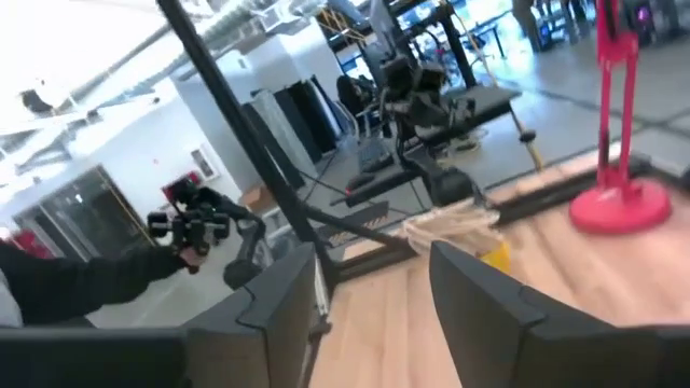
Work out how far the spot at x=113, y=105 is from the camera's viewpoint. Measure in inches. Looks like 176.5 in.
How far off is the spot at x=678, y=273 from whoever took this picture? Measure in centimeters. The camera is 48.5 cm from the spot at x=678, y=273.
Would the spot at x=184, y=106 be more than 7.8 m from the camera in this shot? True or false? false
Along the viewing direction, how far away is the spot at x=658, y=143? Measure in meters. The spot at x=658, y=143 sits about 2.227 m away.
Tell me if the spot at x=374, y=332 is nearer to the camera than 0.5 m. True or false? false
